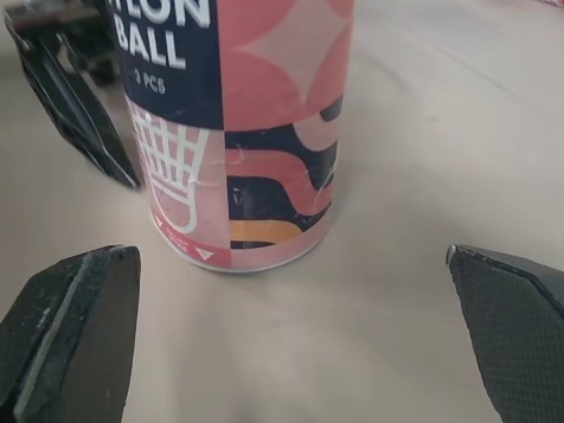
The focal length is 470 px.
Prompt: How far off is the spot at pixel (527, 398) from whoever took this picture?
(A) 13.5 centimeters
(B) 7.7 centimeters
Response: B

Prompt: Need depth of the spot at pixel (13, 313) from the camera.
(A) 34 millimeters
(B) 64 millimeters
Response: B

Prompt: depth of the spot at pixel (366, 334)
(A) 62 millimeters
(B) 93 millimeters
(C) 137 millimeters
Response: C

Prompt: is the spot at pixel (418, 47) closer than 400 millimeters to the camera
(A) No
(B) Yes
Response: B

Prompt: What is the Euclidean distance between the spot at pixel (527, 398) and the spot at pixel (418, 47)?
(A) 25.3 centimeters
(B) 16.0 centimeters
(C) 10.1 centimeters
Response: A

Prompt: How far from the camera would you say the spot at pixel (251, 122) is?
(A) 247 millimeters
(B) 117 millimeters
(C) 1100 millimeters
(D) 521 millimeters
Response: B

